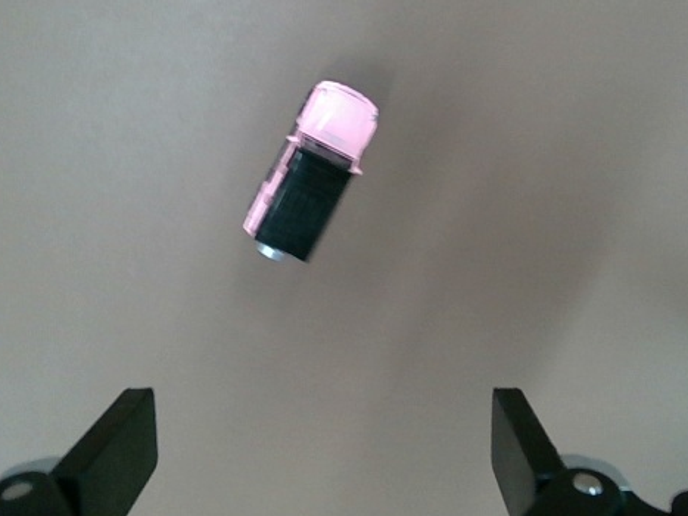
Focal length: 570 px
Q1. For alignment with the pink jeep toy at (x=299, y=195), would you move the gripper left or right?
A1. Left.

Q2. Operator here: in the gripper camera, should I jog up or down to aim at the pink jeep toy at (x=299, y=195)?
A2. Up.

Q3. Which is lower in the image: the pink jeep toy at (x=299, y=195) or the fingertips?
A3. The fingertips.

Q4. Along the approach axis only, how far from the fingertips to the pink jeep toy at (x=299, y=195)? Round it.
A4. 23 centimeters.

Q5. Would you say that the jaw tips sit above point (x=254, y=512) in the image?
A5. Yes.

